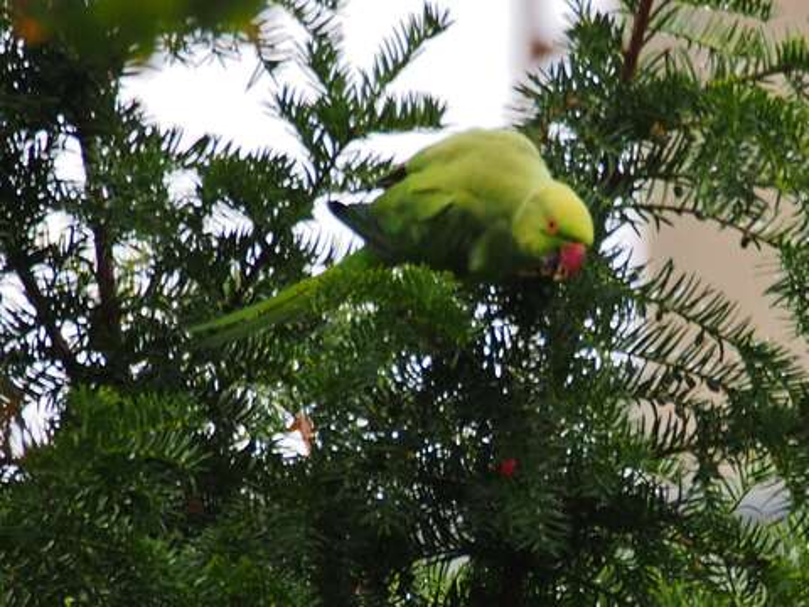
the green parakeet at <449, 225> distance from lens: 1.61 m
depth to the surface at <479, 279>: 1.59 m
the surface at <339, 390> range from camera: 1.47 m
true distance the surface at <514, 356> to the green parakeet at <449, 225>: 0.14 m
